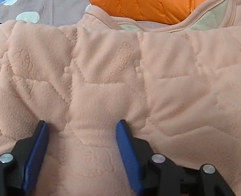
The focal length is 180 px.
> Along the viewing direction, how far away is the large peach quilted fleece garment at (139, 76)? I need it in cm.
The large peach quilted fleece garment at (139, 76) sits about 13.5 centimeters away.
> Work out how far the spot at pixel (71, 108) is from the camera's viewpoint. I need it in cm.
About 11.7 centimeters from the camera.
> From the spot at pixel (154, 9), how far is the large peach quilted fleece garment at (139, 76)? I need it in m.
That's roughly 0.184 meters.
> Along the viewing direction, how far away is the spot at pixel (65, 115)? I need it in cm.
Its depth is about 11.5 centimeters.
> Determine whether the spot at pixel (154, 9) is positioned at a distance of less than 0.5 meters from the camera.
yep
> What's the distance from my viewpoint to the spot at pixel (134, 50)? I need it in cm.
The depth is 14.2 centimeters.
